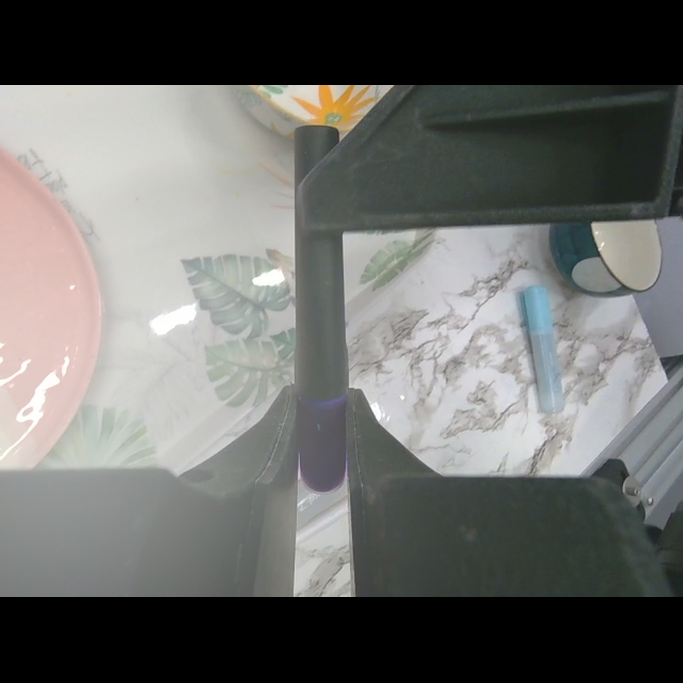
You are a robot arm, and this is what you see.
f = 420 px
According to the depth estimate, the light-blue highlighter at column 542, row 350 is 38 centimeters from the camera.
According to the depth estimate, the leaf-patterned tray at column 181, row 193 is 26 centimeters from the camera.
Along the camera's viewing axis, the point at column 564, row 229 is 38 centimeters out.
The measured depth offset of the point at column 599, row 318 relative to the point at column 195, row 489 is 41 centimeters.
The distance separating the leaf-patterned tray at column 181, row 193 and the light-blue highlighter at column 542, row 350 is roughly 32 centimeters.
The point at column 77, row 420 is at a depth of 22 centimeters.
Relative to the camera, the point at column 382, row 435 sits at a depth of 10 centimeters.
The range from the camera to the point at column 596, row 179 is 9 centimeters.
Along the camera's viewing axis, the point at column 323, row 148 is 11 centimeters out.
